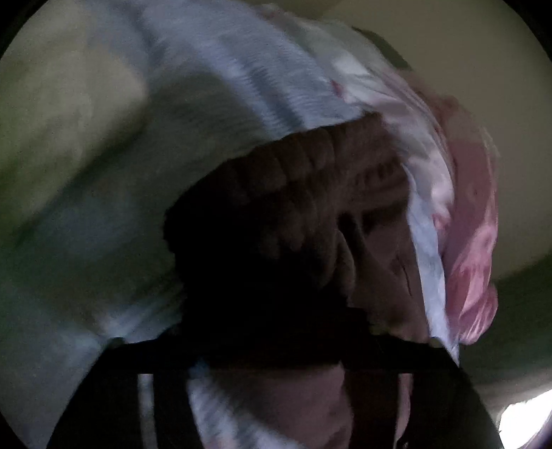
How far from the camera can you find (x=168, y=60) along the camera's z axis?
14.7cm

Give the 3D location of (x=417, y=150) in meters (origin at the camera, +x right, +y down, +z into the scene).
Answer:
(0.310, -0.164, 0.381)

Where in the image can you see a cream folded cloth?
(66, 99)

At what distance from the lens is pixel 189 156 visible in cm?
13.7

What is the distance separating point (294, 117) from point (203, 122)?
11.6 cm

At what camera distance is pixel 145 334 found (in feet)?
0.282

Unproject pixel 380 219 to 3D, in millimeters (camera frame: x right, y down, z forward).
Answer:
(71, -4, 136)

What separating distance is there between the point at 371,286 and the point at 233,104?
0.630ft

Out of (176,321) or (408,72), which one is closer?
(176,321)

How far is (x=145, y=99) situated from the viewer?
0.101 metres

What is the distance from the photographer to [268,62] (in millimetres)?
247

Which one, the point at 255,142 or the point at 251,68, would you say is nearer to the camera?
the point at 255,142

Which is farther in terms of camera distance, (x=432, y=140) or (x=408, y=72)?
(x=408, y=72)

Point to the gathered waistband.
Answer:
[299, 155]

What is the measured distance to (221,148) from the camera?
0.510ft

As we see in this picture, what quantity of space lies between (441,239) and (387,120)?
329 mm

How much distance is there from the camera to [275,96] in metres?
0.224

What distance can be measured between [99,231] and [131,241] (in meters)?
0.021

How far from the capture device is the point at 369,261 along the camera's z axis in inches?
5.11
